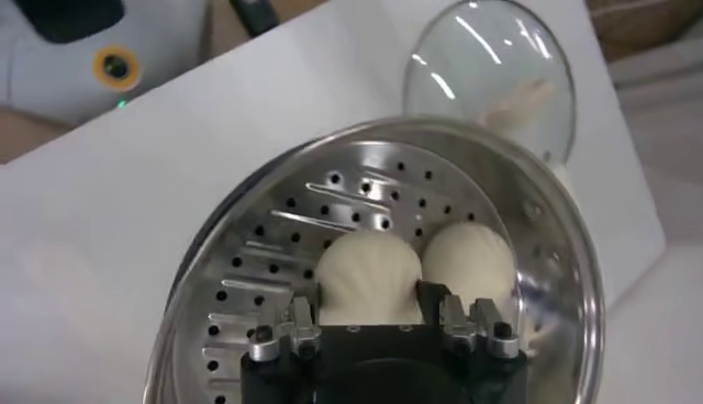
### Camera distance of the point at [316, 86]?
398 mm.

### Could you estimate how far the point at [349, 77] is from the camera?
411 mm.

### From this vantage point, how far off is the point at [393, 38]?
429 mm.

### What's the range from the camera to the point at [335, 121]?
407 mm.

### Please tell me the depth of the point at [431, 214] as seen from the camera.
285 mm.

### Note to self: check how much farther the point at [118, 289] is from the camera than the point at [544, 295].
45 mm.

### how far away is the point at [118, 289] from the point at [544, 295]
379 mm.

